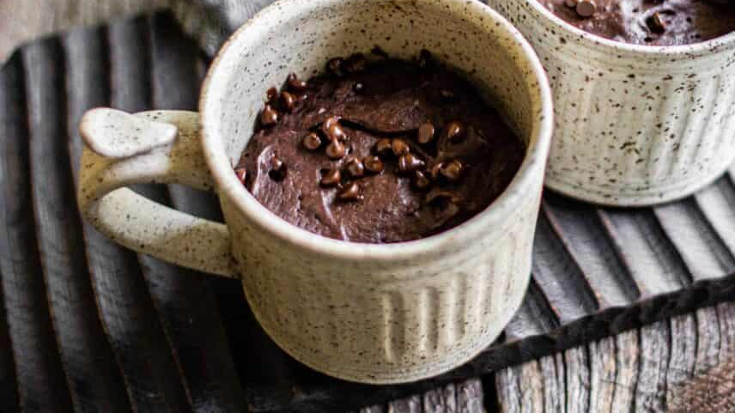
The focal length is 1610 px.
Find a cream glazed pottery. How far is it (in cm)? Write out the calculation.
Location: (306, 266)
Edge pixels: (85, 140), (536, 217)
Apparent size = √((536 - 85)² + (217 - 140)²) = 458 px
Real size ≈ 11.7 cm
Distance = focal length · real size / apparent size = 1610 · 11.7 / 458 = 41.1 cm
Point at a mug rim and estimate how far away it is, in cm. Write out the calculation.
Location: (357, 248)
Edge pixels: (202, 136), (552, 126)
Apparent size = √((552 - 202)² + (136 - 126)²) = 350 px
Real size ≈ 8.5 cm
Distance = focal length · real size / apparent size = 1610 · 8.5 / 350 = 39.1 cm
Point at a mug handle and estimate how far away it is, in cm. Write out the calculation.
Location: (149, 162)
Edge pixels: (95, 108), (232, 276)
Apparent size = √((232 - 95)² + (276 - 108)²) = 217 px
Real size ≈ 5.4 cm
Distance = focal length · real size / apparent size = 1610 · 5.4 / 217 = 40.1 cm
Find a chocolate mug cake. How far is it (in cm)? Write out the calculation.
Location: (378, 151)
Edge pixels: (241, 156), (523, 148)
Apparent size = √((523 - 241)² + (156 - 148)²) = 282 px
Real size ≈ 7.5 cm
Distance = focal length · real size / apparent size = 1610 · 7.5 / 282 = 42.8 cm
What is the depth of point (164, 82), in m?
0.510
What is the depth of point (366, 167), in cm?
42.4
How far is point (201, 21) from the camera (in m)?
0.519
